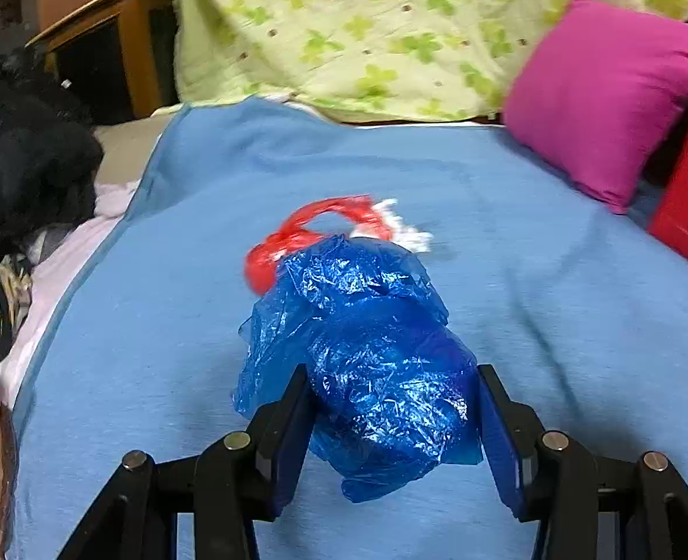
Please tell me whether the point at x=477, y=124 or the magenta cushion is farther from the camera. If something is missing from the image, reply 'absent'.
point at x=477, y=124
Estimate the camera's range to the blue blanket located at x=567, y=289. I need it in mm. Digits only. If something is missing from the image, reply 'absent'.
290
Find a crumpled blue plastic bag. Give the pixel, then the depth in mm. If something is missing from the image, reply 'absent'.
x=369, y=348, 103 mm
